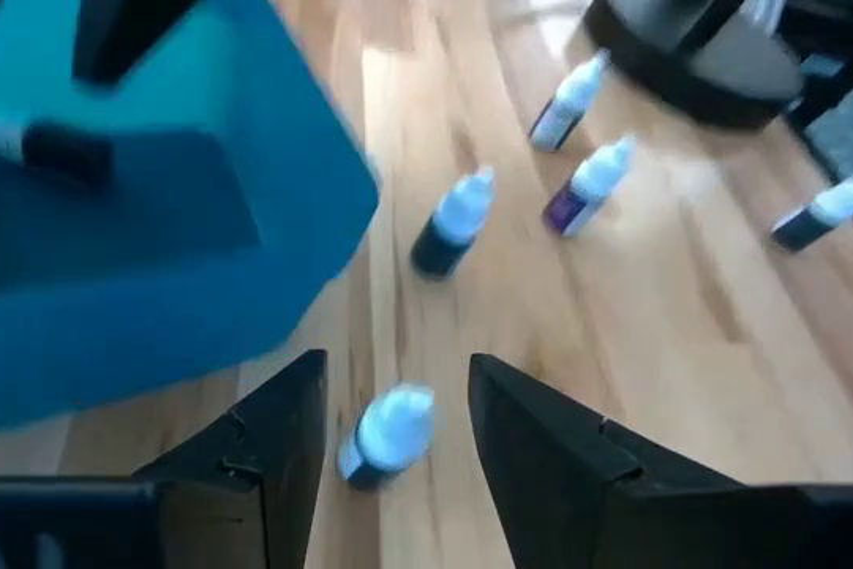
1. To place the teal box located at 157,275 at the dark food coloring bottle located at 455,223, which direction across the image would it travel, left or right? Answer in JSON.
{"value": "right"}
2. Toward which side of the frame must the white-capped bottle located at 564,111 be moved to get to the teal box located at 157,275? Say left or right. Answer in JSON.
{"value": "left"}
3. Benchmarked against the teal box located at 157,275, is the dark food coloring bottle located at 455,223 farther or closer from the viewer's standpoint? Answer in JSON.
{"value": "farther"}
4. To end up at the teal box located at 157,275, does the white-capped bottle located at 564,111 have to move farther from the camera or closer to it? Answer in JSON.
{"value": "closer"}
5. The white-capped bottle located at 564,111 stays where it is. Does the dark food coloring bottle located at 455,223 need to move up or down in the image to get there? Answer in JSON.
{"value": "up"}
6. Looking at this image, is the dark food coloring bottle located at 455,223 narrow enough for a gripper whose fingers open to 2.6 cm? Answer in JSON.
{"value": true}
